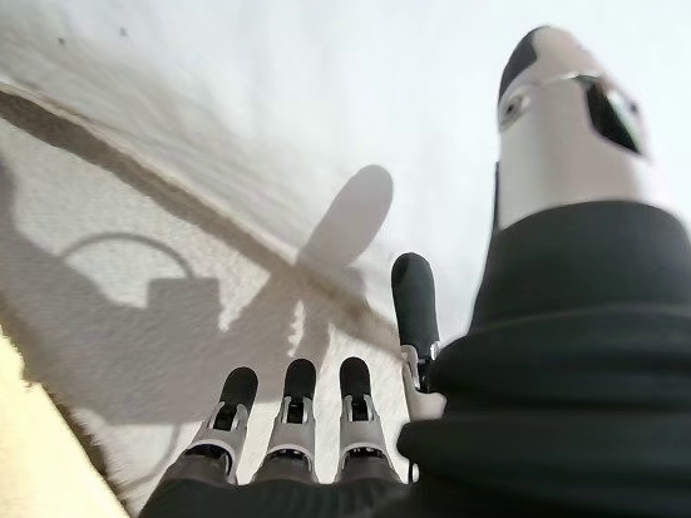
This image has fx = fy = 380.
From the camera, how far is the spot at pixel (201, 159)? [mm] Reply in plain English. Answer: The range from the camera to the spot at pixel (201, 159) is 160 mm.
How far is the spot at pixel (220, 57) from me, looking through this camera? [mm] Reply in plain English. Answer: The z-distance from the camera to the spot at pixel (220, 57) is 145 mm.
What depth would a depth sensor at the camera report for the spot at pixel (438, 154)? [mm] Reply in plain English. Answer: The z-distance from the camera to the spot at pixel (438, 154) is 153 mm.
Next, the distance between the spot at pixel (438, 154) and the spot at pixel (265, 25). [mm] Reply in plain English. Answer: The distance from the spot at pixel (438, 154) to the spot at pixel (265, 25) is 80 mm.
